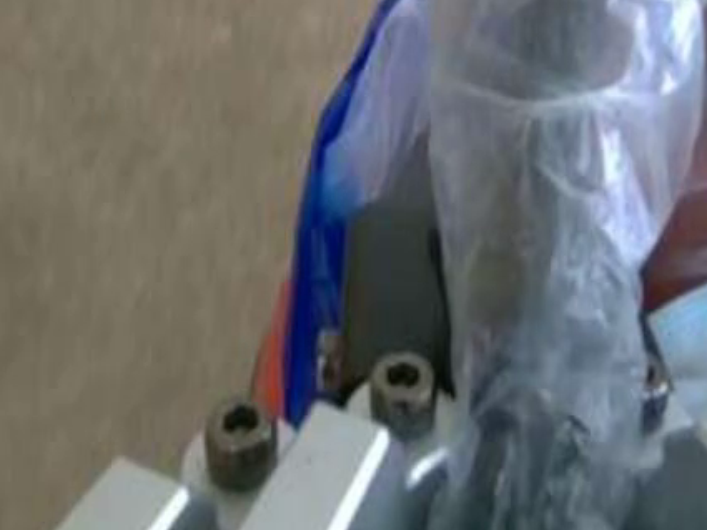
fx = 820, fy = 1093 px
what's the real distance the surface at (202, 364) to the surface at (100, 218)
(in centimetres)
8.8 cm
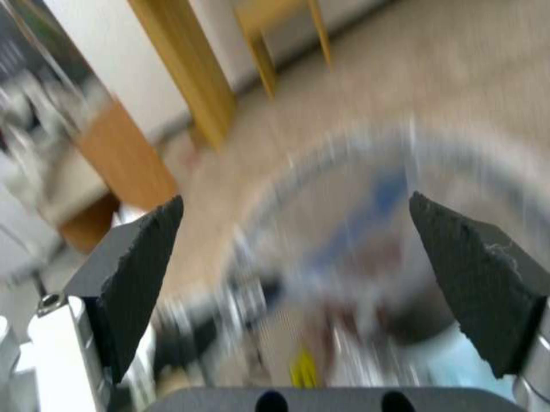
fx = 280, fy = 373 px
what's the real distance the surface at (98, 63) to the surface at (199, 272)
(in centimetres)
165.2 cm
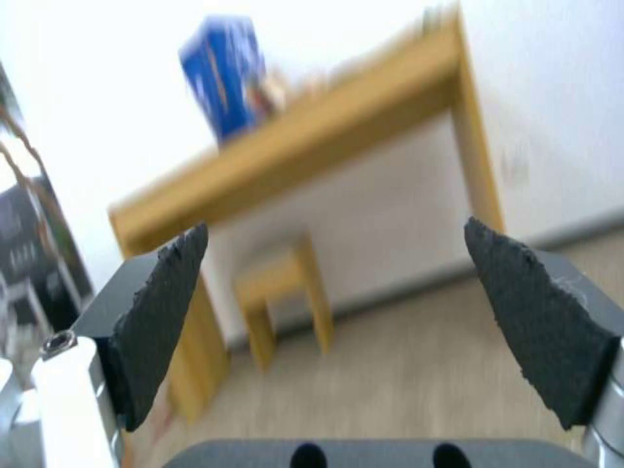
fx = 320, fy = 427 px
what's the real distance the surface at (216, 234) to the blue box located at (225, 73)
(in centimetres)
77.5 cm
